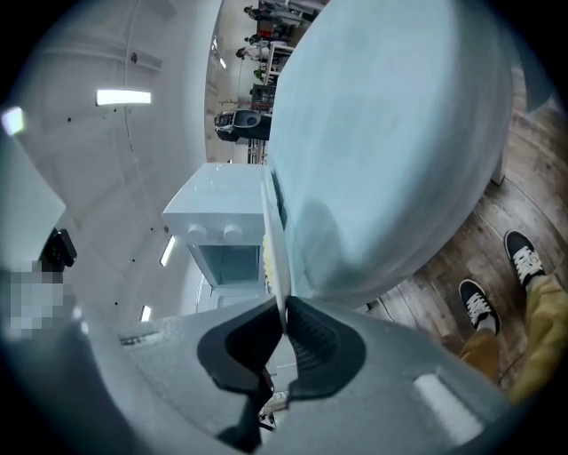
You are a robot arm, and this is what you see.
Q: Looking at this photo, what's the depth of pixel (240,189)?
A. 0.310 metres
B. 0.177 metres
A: A
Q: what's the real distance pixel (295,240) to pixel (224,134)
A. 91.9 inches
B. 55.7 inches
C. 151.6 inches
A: A
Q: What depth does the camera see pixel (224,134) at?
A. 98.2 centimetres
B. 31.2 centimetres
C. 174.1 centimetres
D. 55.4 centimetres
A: C
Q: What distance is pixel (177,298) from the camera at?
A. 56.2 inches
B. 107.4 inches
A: B
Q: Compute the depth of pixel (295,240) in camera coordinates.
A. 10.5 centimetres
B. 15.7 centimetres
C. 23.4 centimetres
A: C
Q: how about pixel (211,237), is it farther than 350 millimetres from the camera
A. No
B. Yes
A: A
